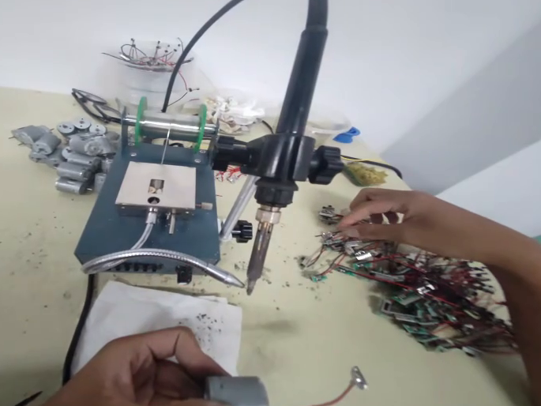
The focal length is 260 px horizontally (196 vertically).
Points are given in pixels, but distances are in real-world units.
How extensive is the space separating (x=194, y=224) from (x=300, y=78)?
165mm

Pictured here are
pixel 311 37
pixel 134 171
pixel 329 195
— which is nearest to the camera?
pixel 311 37

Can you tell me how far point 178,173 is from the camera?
224mm

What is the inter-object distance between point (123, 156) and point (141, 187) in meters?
0.085

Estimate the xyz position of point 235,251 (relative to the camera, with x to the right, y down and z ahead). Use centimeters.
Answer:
(-3.9, 7.2, 29.8)

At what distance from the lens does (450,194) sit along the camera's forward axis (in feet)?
1.924

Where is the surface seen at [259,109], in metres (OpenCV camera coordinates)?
(-0.017, -0.233, 0.473)

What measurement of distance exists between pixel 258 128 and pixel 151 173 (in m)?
0.339

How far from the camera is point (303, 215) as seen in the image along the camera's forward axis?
377mm

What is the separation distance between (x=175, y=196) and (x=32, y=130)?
0.257 meters

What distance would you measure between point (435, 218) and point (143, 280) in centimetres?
28.4

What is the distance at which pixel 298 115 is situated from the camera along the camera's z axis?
0.446 ft

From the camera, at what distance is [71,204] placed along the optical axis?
0.256m

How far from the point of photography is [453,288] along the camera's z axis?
341mm

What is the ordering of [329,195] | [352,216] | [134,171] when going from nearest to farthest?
1. [134,171]
2. [352,216]
3. [329,195]

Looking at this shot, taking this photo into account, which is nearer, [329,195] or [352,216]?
[352,216]

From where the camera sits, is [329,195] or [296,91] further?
[329,195]

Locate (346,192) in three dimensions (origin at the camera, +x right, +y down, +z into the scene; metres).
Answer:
(0.114, -0.025, 0.452)

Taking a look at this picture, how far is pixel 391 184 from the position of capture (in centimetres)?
49.2

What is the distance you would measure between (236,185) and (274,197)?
0.808ft

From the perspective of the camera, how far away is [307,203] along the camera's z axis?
0.399m

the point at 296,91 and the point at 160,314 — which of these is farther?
the point at 160,314

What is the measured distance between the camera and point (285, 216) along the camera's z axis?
1.200 feet
